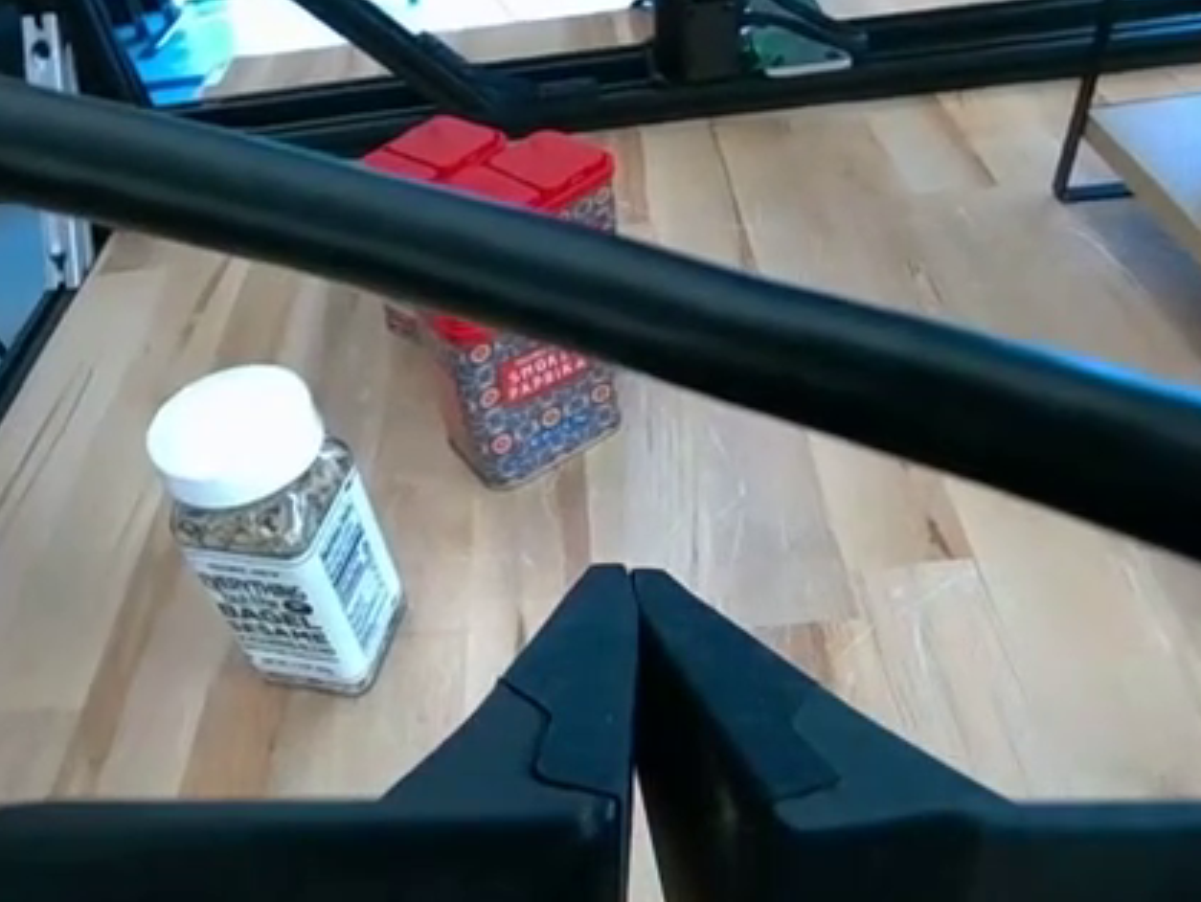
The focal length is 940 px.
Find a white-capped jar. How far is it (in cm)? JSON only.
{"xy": [274, 527], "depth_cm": 25.2}
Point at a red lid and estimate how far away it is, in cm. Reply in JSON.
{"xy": [555, 165], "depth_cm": 37.8}
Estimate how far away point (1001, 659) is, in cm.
29.1
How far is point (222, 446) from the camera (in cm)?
24.5
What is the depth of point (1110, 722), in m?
0.272
